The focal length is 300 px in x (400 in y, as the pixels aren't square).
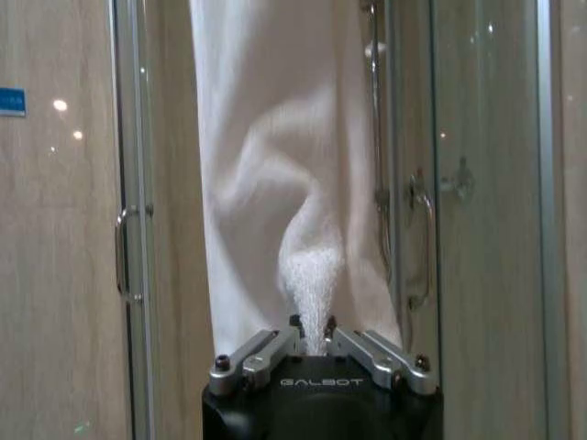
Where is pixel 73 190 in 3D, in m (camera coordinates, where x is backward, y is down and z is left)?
(-0.957, -0.088, 0.715)

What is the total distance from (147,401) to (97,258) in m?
0.530

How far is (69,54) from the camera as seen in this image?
95.4 cm

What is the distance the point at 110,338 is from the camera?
0.999 metres

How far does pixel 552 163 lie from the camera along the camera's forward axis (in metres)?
0.631

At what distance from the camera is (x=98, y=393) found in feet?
3.220

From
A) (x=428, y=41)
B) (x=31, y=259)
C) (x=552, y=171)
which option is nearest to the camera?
(x=428, y=41)

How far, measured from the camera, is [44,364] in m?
0.920

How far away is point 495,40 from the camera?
0.658 m

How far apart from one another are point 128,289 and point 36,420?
60.3 centimetres

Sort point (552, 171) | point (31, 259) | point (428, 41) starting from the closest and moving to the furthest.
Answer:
point (428, 41), point (552, 171), point (31, 259)

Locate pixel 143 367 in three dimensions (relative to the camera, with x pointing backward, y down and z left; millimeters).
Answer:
(-641, 226, 328)

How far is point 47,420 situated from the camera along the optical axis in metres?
0.922

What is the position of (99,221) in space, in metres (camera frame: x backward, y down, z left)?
(-0.988, -0.013, 0.651)

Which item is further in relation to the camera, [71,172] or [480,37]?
[71,172]

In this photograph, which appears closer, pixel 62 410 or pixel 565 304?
pixel 565 304

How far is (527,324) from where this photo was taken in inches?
27.17

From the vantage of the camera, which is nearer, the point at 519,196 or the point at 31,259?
the point at 519,196

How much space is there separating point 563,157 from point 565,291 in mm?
216

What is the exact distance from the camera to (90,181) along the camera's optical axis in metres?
0.977

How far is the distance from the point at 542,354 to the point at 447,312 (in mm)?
369

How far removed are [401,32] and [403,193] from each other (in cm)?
19.9

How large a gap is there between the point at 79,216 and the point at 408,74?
1017mm
